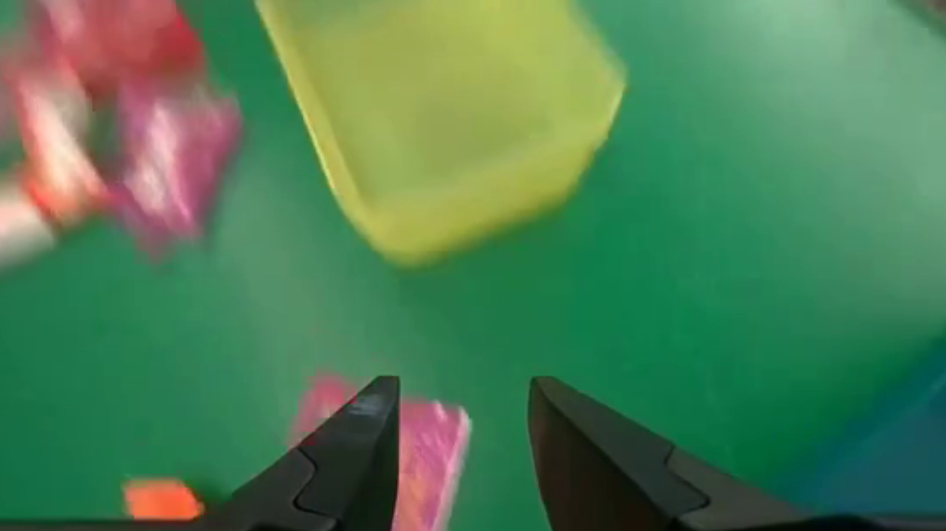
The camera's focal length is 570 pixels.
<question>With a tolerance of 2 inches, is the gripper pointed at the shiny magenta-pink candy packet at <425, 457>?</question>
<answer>no</answer>
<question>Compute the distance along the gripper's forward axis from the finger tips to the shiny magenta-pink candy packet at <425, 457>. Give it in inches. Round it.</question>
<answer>4 inches</answer>
